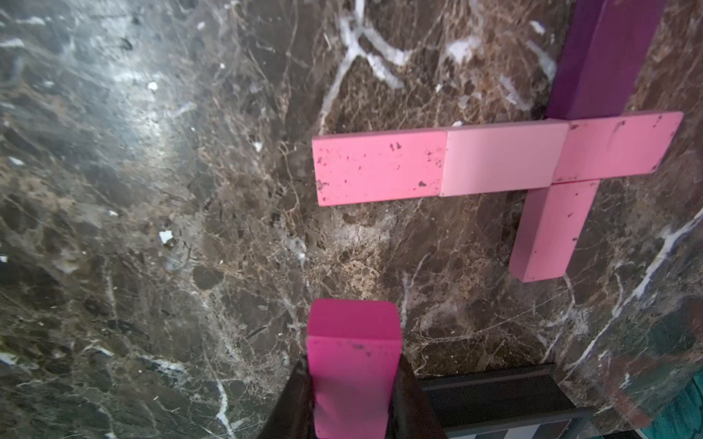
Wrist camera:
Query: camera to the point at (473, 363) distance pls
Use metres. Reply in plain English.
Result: The camera sees the point at (473, 363) at a depth of 0.213 metres.
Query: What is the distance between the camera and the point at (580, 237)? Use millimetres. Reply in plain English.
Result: The z-distance from the camera to the point at (580, 237) is 166 millimetres.
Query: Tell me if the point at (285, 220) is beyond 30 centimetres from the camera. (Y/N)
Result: N
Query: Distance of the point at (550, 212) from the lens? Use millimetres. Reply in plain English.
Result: The distance between the lens and the point at (550, 212) is 137 millimetres.
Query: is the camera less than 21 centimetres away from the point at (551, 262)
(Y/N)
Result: Y
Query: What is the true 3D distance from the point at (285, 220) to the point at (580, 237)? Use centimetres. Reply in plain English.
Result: Straight-line distance, the point at (285, 220) to the point at (580, 237): 19.4 centimetres.
